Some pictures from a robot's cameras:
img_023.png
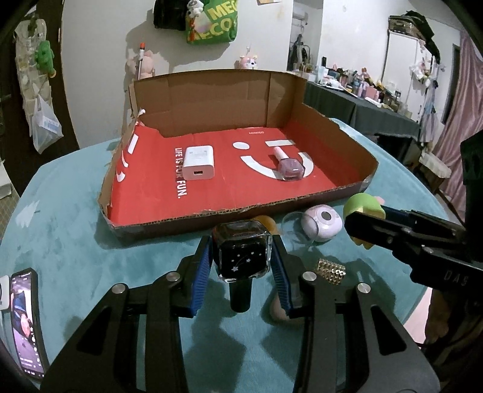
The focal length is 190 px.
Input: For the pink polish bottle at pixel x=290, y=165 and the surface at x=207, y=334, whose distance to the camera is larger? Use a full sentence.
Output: As for the pink polish bottle at pixel x=290, y=165 and the surface at x=207, y=334, the farther away is the pink polish bottle at pixel x=290, y=165.
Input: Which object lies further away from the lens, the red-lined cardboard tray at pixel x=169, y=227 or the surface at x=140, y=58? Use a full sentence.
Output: Between the red-lined cardboard tray at pixel x=169, y=227 and the surface at x=140, y=58, the greater distance from the camera belongs to the surface at x=140, y=58.
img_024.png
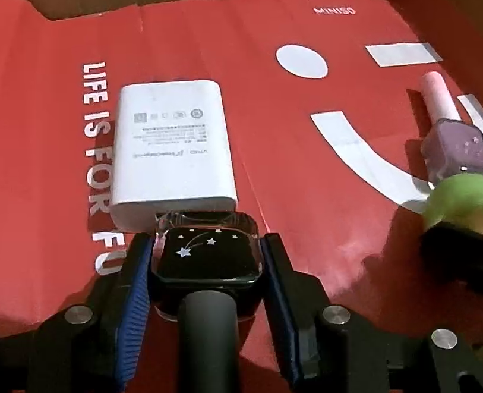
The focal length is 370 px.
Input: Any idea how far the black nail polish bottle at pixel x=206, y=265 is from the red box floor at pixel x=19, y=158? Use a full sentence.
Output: A string stretched from the black nail polish bottle at pixel x=206, y=265 to the red box floor at pixel x=19, y=158 would measure 10.0 centimetres.
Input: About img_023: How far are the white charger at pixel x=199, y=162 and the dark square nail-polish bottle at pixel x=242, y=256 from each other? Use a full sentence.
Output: A string stretched from the white charger at pixel x=199, y=162 to the dark square nail-polish bottle at pixel x=242, y=256 would measure 18.0 centimetres.
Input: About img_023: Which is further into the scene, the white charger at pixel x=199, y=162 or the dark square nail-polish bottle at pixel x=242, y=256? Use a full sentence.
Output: Between the white charger at pixel x=199, y=162 and the dark square nail-polish bottle at pixel x=242, y=256, the one lying at greater depth is the white charger.
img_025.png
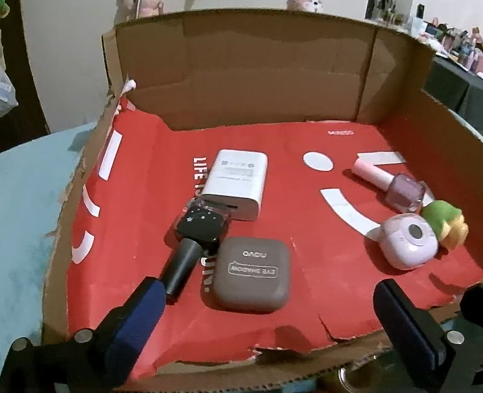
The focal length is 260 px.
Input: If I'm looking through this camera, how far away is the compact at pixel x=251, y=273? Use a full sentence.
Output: Along the camera's viewing axis, the compact at pixel x=251, y=273 is 15.3 centimetres out.
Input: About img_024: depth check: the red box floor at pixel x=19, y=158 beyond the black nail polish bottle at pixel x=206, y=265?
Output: Yes.
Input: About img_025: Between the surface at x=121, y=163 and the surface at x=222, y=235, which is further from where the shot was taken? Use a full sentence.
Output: Comparing the surface at x=121, y=163 and the surface at x=222, y=235, the more distant object is the surface at x=121, y=163.
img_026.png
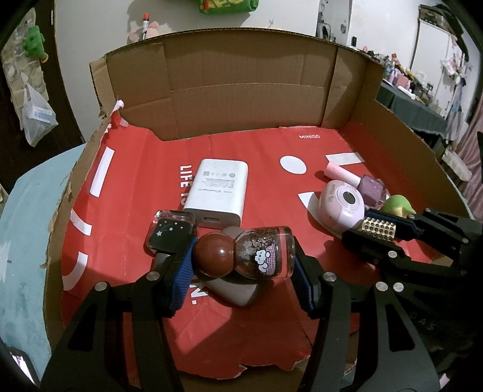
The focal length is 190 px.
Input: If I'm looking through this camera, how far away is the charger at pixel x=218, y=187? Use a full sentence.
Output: The charger at pixel x=218, y=187 appears at a camera distance of 14.5 centimetres.
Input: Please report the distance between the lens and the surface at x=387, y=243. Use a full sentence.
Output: The estimated depth of the surface at x=387, y=243 from the camera is 9.5 centimetres.
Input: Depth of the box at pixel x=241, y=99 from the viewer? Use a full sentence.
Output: In camera coordinates, the box at pixel x=241, y=99 has a depth of 20.9 centimetres.
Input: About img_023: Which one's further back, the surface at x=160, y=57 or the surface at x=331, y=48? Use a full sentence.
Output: Comparing the surface at x=331, y=48 and the surface at x=160, y=57, the more distant object is the surface at x=331, y=48.
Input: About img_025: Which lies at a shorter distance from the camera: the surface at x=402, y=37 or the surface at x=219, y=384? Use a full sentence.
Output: Between the surface at x=402, y=37 and the surface at x=219, y=384, the one closer to the camera is the surface at x=219, y=384.
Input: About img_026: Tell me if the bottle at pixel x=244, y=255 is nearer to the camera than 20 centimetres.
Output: Yes.
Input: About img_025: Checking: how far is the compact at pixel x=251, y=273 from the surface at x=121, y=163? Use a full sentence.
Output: The vector from the compact at pixel x=251, y=273 to the surface at x=121, y=163 has a length of 14.3 centimetres.
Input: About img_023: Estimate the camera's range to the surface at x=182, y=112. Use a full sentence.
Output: Along the camera's viewing axis, the surface at x=182, y=112 is 34.3 centimetres out.
